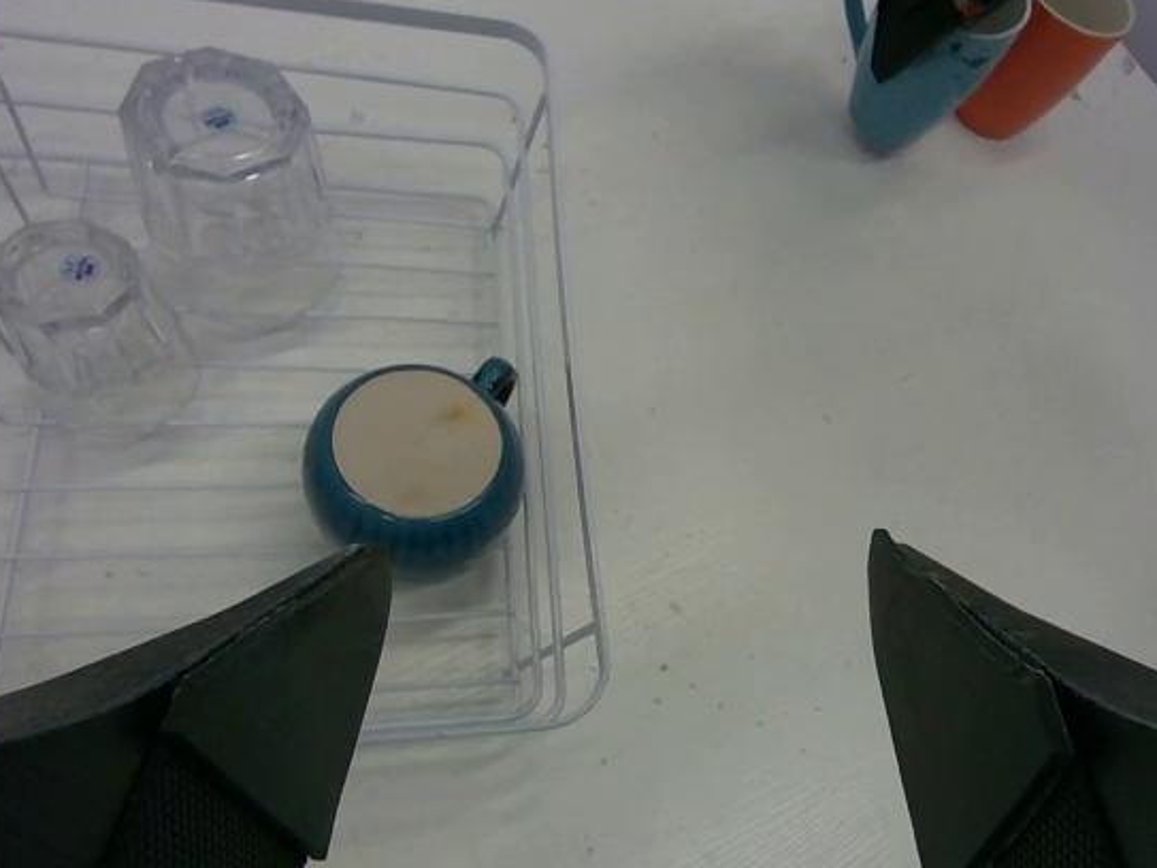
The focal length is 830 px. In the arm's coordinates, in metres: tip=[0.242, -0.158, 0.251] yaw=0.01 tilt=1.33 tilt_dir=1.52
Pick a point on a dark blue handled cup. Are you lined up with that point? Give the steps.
Dark blue handled cup: at (412, 457)
Where the gripper would land if it went straight down: (508, 773)
Error right in the picture ≈ -0.051 m
Error up in the picture ≈ 0.098 m
Picture right, in the arm's axes = (cos(yaw), sin(yaw)) = (cos(0.01), sin(0.01)) = (1.000, 0.010)
Picture up, in the arm's axes = (-sin(yaw), cos(yaw)) = (-0.010, 1.000)
Move = error right × picture right + error up × picture up = -0.051 × (1.000, 0.010) + 0.098 × (-0.010, 1.000) = (-0.052, 0.097) m
New position = tip + move = (0.242, -0.158) + (-0.052, 0.097) = (0.190, -0.061) m
Distance to move = √((-0.052)² + 0.097²) = 0.110 m
Lined up (within 0.02 m)? 0.110 ≥ 0.02, so no
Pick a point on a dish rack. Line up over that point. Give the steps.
Dish rack: at (105, 544)
Where the gripper would land if it went straight down: (508, 773)
Error right in the picture ≈ -0.176 m
Error up in the picture ≈ 0.084 m
Picture right, in the arm's axes = (cos(yaw), sin(yaw)) = (cos(0.01), sin(0.01)) = (1.000, 0.010)
Picture up, in the arm's axes = (-sin(yaw), cos(yaw)) = (-0.010, 1.000)
Move = error right × picture right + error up × picture up = -0.176 × (1.000, 0.010) + 0.084 × (-0.010, 1.000) = (-0.177, 0.082) m
New position = tip + move = (0.242, -0.158) + (-0.177, 0.082) = (0.065, -0.076) m
Distance to move = √((-0.177)² + 0.082²) = 0.195 m
Lined up before moving (within 0.02 m)? 0.195 ≥ 0.02, so no
